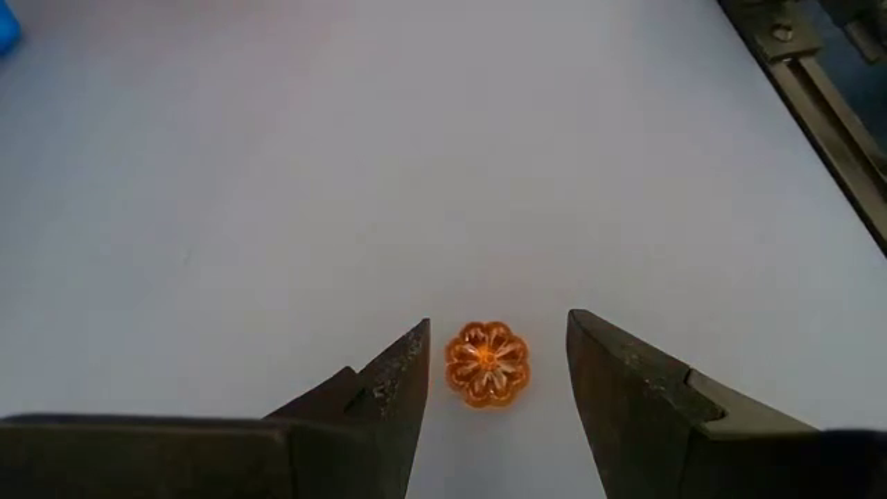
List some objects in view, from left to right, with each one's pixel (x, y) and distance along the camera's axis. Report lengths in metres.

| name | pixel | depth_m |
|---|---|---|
| orange flower-shaped object | [487, 365] | 0.119 |
| metal rail | [785, 46] | 0.169 |

